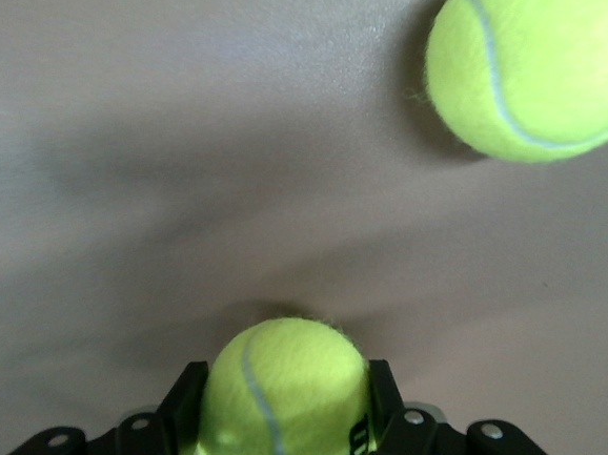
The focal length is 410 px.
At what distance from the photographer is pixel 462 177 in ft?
0.539

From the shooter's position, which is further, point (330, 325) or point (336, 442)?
point (330, 325)

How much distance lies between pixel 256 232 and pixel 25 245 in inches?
3.60

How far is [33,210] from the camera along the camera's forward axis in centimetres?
15.9

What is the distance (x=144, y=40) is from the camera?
14.3 cm

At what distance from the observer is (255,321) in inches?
7.04

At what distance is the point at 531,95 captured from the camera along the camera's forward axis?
9.4 cm

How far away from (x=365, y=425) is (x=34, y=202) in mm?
146

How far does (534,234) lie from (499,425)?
0.099m

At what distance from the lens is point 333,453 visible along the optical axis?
0.390 feet

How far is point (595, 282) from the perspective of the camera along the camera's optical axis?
7.21 inches

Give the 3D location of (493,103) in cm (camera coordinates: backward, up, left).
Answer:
(-9.9, 3.1, -4.7)

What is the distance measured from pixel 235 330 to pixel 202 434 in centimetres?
5.5

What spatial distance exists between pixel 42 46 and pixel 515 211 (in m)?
0.191

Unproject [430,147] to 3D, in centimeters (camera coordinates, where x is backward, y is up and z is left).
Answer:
(-16.0, 3.2, -5.0)

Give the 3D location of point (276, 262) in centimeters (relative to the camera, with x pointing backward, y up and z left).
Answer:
(-17.1, -1.5, 1.2)

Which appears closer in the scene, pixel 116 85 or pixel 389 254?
pixel 116 85

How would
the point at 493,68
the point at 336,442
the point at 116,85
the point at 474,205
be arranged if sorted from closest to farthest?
the point at 493,68
the point at 336,442
the point at 116,85
the point at 474,205

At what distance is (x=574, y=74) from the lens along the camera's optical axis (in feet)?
0.295

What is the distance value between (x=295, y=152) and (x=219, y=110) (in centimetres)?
3.2

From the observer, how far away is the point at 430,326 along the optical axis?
0.185 metres

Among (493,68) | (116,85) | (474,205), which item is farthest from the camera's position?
(474,205)
